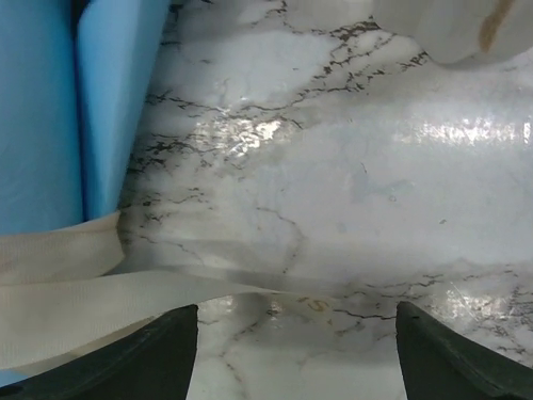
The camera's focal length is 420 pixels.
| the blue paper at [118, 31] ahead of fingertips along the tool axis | 5.4 cm. |
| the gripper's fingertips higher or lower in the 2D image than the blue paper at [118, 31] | Lower. |
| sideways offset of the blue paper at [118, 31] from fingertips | 5.3 cm left. |
